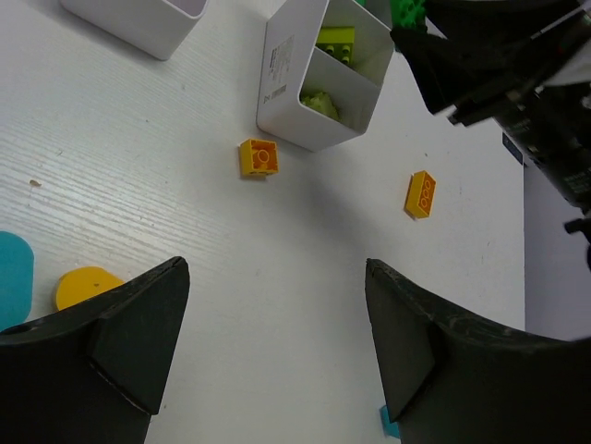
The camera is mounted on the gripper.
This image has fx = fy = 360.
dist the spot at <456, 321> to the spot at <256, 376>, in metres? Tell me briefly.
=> It comes to 0.300 m.
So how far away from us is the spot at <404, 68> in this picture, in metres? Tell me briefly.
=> It's roughly 0.583 m from the lens.
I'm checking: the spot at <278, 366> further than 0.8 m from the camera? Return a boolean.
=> False
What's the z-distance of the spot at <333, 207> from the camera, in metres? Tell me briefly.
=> Estimated at 0.441 m.
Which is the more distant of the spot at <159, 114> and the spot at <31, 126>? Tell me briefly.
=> Looks like the spot at <159, 114>.
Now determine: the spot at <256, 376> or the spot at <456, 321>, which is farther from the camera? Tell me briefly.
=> The spot at <256, 376>, it's more distant.
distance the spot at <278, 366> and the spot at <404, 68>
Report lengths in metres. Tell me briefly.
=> About 0.494 m, straight-line.
